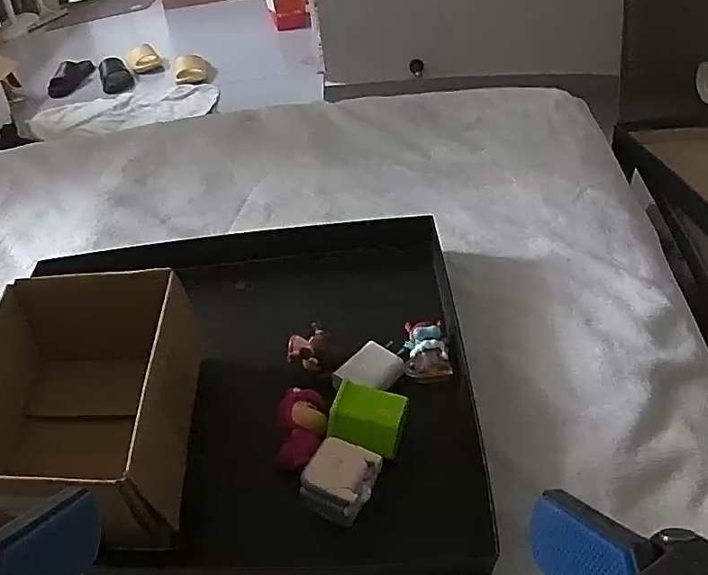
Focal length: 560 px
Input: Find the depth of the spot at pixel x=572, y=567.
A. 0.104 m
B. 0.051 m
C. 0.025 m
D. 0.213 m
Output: A. 0.104 m
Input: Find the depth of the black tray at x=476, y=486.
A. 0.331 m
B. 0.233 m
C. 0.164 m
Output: A. 0.331 m
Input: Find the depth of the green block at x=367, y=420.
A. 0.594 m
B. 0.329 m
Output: B. 0.329 m
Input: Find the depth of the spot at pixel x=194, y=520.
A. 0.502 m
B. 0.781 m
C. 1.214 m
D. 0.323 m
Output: D. 0.323 m
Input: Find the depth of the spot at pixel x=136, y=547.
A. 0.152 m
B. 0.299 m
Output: B. 0.299 m
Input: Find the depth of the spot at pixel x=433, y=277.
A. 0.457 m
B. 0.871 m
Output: A. 0.457 m
